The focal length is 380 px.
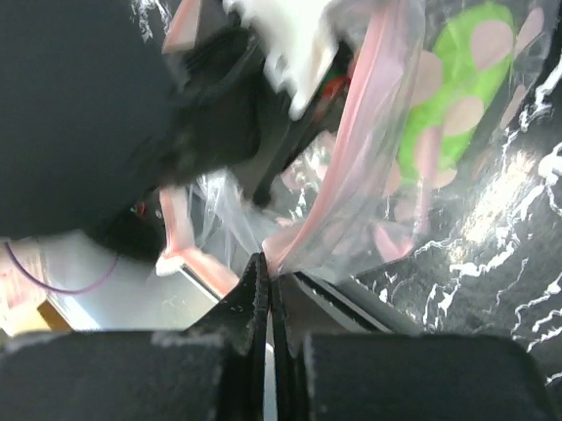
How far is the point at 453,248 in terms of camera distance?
0.315m

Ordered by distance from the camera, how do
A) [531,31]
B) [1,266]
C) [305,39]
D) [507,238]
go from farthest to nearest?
[1,266], [507,238], [531,31], [305,39]

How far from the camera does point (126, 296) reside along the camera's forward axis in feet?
2.232

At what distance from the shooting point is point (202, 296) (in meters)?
0.538

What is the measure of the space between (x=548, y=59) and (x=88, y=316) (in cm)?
89.0

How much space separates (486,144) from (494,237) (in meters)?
0.073

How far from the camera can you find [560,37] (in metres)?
0.234

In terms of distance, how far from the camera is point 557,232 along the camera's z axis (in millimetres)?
268

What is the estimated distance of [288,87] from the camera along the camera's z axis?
6.35 inches

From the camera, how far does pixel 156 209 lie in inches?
17.29

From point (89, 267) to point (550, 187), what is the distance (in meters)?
0.736

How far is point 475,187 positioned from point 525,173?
1.32 inches

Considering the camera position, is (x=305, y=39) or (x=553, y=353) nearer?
(x=305, y=39)

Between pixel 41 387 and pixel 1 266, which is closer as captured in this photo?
pixel 41 387

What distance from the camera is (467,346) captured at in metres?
0.034

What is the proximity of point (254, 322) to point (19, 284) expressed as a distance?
3.129ft

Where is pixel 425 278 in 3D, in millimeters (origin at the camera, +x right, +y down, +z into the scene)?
(127, 60, 338)

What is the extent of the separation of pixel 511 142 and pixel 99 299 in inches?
29.55

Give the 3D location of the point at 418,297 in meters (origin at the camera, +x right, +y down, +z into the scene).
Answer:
(0.125, 0.079, 0.347)

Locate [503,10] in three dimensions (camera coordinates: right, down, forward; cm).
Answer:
(13.1, -11.8, 22.6)

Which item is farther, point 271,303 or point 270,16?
point 270,16

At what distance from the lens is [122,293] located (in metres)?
0.684

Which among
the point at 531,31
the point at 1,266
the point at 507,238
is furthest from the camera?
the point at 1,266
